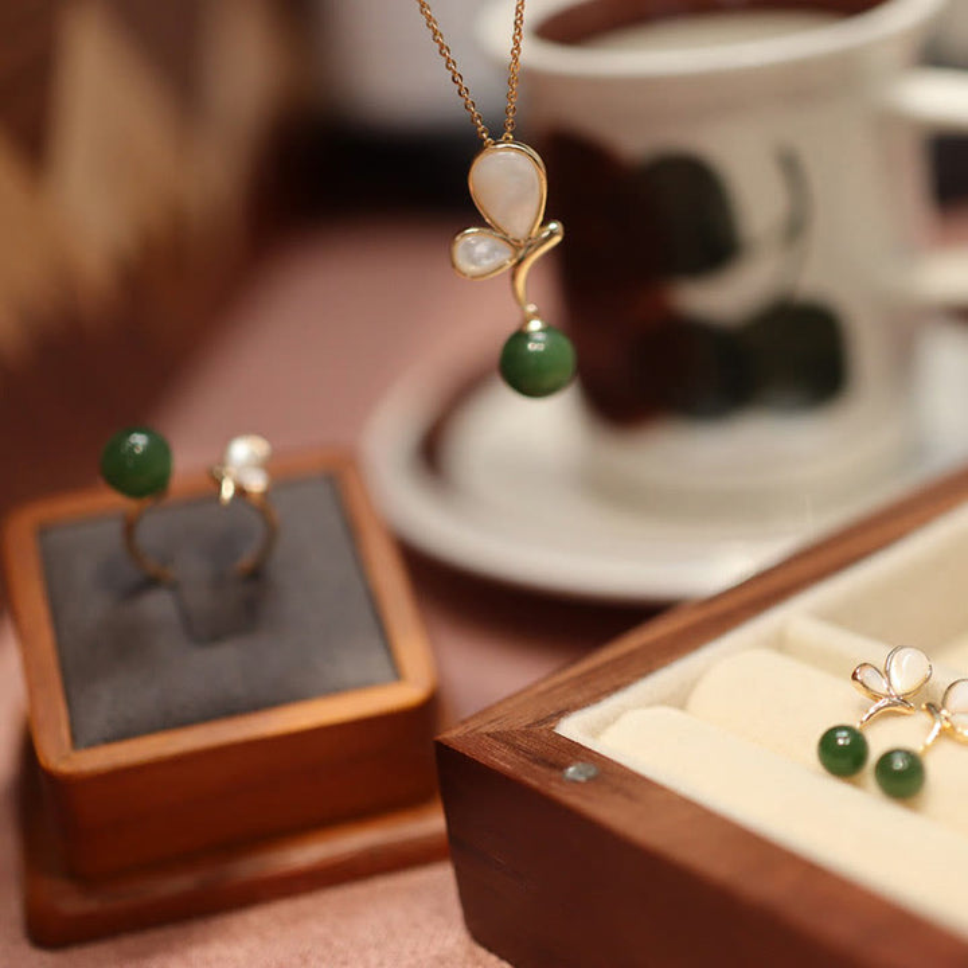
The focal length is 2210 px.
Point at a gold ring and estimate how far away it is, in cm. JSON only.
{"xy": [153, 476], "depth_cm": 28.0}
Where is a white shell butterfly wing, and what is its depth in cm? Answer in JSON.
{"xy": [502, 209], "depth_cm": 25.5}
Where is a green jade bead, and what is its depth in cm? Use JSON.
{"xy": [137, 463], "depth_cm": 27.9}
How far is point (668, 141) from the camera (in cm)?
30.6
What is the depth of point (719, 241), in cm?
31.3
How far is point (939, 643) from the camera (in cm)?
27.3
